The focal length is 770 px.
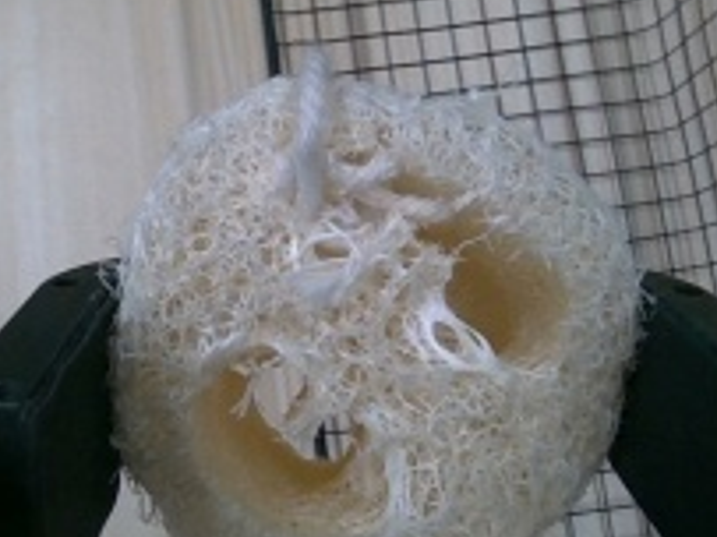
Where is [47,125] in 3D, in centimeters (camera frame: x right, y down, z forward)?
(-11.7, -5.4, 27.9)

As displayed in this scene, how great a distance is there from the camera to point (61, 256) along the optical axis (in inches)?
10.80

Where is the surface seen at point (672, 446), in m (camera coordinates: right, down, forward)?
(0.031, 0.018, 0.080)

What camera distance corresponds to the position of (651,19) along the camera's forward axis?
30.1 centimetres

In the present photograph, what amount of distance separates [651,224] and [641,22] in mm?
78

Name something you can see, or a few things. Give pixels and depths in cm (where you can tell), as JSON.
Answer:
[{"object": "wire basket", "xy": [672, 44]}, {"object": "loofah sponge", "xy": [372, 362], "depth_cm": 7.2}]

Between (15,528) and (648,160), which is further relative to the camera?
(648,160)

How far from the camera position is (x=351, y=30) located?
11.46 inches

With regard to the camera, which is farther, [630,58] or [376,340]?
[630,58]

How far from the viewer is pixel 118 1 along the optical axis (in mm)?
286

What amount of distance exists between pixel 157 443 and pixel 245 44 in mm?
237

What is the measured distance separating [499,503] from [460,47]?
0.245 metres

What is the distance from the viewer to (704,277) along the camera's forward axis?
0.289 meters

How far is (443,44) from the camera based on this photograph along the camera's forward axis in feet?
0.962

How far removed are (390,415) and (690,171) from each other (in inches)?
10.02

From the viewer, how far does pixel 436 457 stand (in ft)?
0.240

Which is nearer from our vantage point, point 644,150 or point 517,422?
point 517,422

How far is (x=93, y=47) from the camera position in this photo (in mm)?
284
